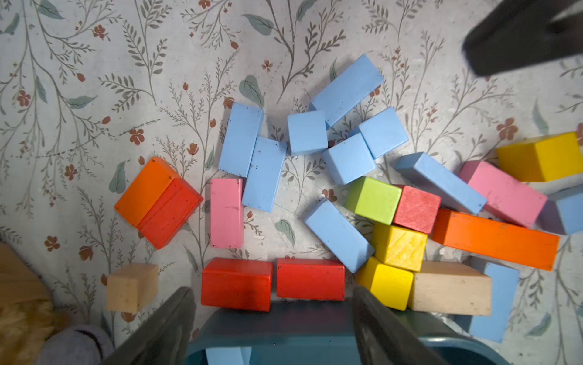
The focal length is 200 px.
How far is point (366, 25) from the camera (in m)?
0.180
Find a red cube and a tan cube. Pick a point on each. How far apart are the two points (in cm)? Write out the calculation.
Red cube: at (417, 207), depth ≈ 16.1 cm
Tan cube: at (132, 284), depth ≈ 17.2 cm
Difference in the image plane ≈ 24.1 cm
Depth difference = 17.2 - 16.1 = 1.1 cm
Distance = √(difference in the image plane² + depth difference²) = √(24.1² + 1.1²) = 24.1 cm
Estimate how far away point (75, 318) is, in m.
0.207
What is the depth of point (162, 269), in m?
0.199
